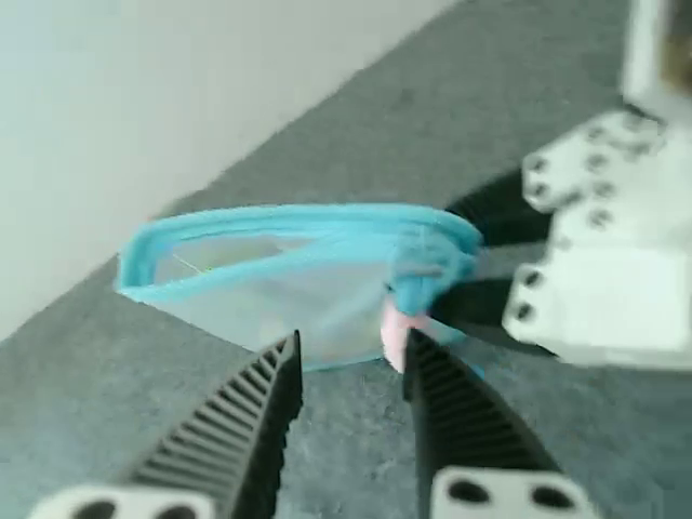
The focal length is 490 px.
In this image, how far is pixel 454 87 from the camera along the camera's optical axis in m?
0.497

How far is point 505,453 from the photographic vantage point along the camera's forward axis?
0.289 feet

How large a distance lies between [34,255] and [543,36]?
0.547 m

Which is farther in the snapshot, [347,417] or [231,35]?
[231,35]

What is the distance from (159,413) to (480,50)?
467 mm

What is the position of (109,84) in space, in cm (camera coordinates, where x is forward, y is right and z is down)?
(42.0, -20.1, -15.1)

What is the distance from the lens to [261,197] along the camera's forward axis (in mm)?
497

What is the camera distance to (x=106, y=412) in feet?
1.319

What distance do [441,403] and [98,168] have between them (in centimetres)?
44.5

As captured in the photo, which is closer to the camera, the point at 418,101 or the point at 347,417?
the point at 347,417

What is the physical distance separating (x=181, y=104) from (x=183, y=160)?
2.26 inches

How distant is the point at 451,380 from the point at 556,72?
1.443ft

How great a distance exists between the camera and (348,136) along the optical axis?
1.662 ft

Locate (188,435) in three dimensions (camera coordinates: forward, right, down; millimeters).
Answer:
(89, -28, 31)

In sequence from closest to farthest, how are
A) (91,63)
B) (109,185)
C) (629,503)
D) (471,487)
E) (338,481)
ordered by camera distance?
(471,487)
(629,503)
(338,481)
(91,63)
(109,185)

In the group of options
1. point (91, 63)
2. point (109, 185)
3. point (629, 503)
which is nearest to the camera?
point (629, 503)

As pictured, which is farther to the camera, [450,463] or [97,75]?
[97,75]

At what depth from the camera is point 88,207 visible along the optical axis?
0.471 metres

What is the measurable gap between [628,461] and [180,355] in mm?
328

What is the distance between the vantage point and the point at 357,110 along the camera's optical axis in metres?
0.527

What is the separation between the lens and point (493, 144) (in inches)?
17.14

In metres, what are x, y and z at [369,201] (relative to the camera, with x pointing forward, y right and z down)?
(0.443, 0.023, -0.054)

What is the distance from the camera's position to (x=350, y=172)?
0.475m
